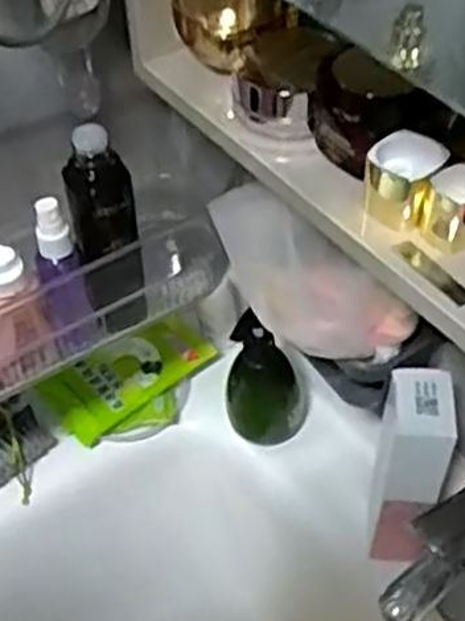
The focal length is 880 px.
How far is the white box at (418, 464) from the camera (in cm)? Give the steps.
Edge pixels: (429, 368), (398, 561)
Physical size: about 14.5 cm
Size in the image = sqrt((429 - 398)^2 + (561 - 368)^2) = 195 px
Depth = focal length * physical size / size in the image = 880 * 14.5 / 195 = 65.4 cm
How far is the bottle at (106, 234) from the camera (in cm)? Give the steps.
Edge pixels: (86, 122), (126, 328)
Physical size: about 14.3 cm
Size in the image = sqrt((126 - 86)^2 + (328 - 122)^2) = 210 px
Depth = focal length * physical size / size in the image = 880 * 14.3 / 210 = 59.9 cm
